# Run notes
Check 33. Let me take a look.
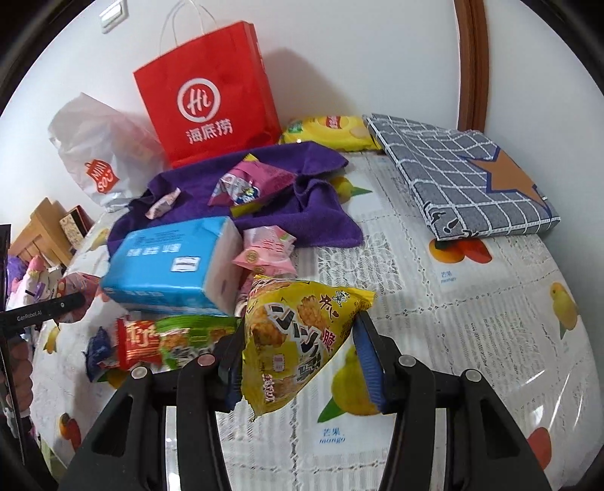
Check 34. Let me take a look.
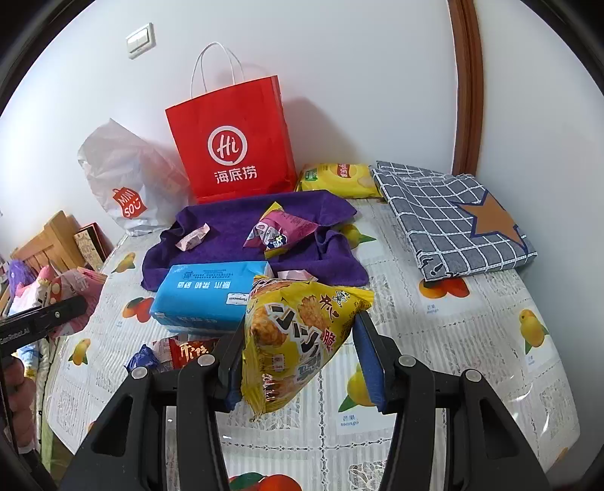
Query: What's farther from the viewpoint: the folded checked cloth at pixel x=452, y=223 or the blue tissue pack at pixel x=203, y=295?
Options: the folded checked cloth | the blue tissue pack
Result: the folded checked cloth
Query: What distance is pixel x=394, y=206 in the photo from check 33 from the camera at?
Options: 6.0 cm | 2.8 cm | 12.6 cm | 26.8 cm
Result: 26.8 cm
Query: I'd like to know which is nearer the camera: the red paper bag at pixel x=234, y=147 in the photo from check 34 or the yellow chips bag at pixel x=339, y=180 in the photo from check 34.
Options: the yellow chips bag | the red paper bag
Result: the red paper bag
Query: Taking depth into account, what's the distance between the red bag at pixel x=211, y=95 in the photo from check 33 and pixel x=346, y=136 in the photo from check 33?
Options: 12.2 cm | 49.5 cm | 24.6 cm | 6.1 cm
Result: 24.6 cm
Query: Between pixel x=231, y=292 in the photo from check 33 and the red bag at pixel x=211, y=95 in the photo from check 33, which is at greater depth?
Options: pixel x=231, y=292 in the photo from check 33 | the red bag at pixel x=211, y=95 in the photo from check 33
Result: the red bag at pixel x=211, y=95 in the photo from check 33
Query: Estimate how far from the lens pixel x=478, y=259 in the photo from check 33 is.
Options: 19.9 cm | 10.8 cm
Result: 19.9 cm
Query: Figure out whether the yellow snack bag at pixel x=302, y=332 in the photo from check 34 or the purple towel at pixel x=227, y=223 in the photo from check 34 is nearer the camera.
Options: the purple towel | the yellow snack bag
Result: the yellow snack bag
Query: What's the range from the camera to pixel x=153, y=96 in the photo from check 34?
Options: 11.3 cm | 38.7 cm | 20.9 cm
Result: 38.7 cm
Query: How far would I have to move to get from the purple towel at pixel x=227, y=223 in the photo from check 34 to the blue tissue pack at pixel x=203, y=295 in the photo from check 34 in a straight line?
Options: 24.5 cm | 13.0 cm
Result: 24.5 cm
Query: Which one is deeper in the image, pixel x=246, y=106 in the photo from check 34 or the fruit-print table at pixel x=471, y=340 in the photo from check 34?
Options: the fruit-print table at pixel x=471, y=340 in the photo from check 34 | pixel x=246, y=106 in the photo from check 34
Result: pixel x=246, y=106 in the photo from check 34
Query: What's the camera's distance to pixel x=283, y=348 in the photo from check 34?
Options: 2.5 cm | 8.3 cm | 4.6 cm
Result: 8.3 cm
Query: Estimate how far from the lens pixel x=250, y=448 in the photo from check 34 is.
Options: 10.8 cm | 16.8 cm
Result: 16.8 cm
